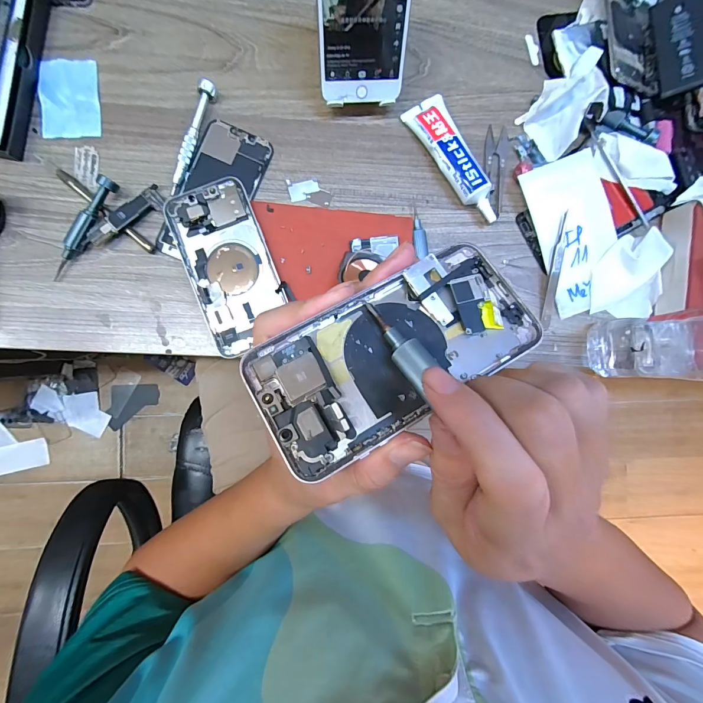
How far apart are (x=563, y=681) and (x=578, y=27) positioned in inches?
21.77

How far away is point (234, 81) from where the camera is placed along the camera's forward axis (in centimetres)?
34.7

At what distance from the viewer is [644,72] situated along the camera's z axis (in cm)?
36.3

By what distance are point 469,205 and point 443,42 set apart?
0.174 m

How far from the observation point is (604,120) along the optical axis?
14.16 inches

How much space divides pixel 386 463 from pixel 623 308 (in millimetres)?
355

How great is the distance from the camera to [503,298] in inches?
7.59

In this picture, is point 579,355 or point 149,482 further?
point 149,482

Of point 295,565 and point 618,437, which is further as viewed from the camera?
point 618,437

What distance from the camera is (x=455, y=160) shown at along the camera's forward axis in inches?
13.29

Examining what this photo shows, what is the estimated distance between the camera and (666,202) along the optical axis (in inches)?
14.43

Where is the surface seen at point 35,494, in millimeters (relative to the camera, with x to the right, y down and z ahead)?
(-919, 415, 1013)

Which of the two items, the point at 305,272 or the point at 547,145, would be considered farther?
the point at 547,145

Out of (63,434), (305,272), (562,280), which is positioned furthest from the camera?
(63,434)

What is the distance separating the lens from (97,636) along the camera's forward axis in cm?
25.1

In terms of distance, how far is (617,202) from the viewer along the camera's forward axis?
36.5cm

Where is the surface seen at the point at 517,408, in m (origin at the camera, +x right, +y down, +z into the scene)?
(0.061, 0.021, 0.127)

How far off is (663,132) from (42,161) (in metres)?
0.621

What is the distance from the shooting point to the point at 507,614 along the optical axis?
0.235m

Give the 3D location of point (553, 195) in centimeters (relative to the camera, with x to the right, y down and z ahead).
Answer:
(20.0, -15.4, 34.4)

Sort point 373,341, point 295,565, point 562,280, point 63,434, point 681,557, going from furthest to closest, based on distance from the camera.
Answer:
point 681,557 → point 63,434 → point 562,280 → point 295,565 → point 373,341

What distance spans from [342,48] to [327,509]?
1.382 feet

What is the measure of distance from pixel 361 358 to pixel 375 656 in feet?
0.571
